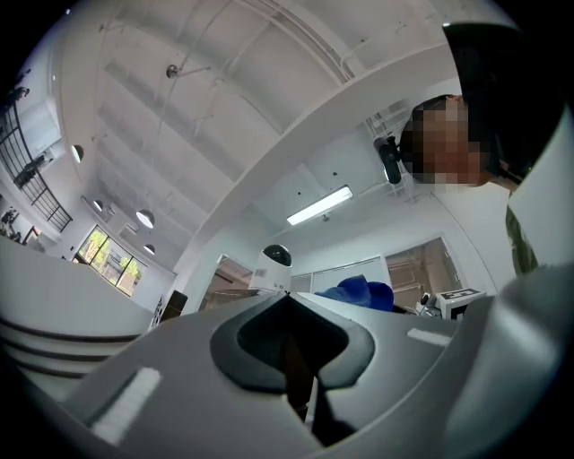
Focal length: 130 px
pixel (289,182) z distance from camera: 276cm
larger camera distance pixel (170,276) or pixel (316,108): pixel (170,276)
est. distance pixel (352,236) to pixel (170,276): 693cm
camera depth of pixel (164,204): 334cm
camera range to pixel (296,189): 287cm
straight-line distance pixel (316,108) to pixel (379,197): 249cm
